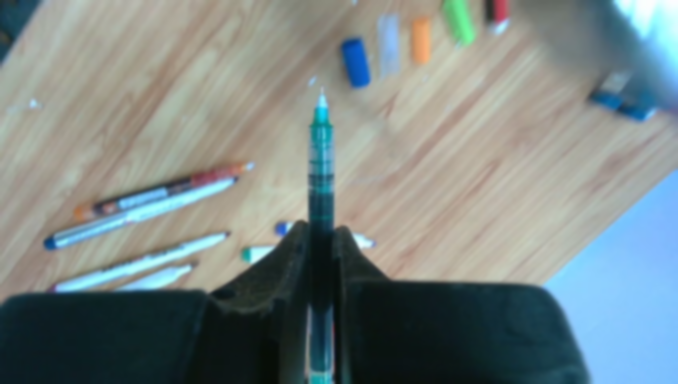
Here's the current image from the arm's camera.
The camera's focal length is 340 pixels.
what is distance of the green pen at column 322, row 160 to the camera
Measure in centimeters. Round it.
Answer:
approximately 12 centimetres
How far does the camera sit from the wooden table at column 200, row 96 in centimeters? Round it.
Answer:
approximately 22 centimetres
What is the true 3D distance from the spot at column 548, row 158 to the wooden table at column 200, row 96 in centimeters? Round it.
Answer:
approximately 38 centimetres
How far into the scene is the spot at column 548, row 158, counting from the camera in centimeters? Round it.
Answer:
approximately 40 centimetres
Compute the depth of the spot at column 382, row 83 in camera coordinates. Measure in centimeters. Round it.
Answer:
approximately 27 centimetres
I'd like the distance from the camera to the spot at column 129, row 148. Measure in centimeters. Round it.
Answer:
approximately 22 centimetres
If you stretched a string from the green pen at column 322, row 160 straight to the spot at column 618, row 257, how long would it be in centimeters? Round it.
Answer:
approximately 64 centimetres
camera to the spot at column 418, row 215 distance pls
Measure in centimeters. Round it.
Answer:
approximately 37 centimetres
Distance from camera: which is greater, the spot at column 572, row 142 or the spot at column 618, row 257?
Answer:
the spot at column 618, row 257
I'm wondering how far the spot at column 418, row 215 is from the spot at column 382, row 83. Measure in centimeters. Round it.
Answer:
approximately 16 centimetres
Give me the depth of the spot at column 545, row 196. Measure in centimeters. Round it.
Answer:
approximately 44 centimetres
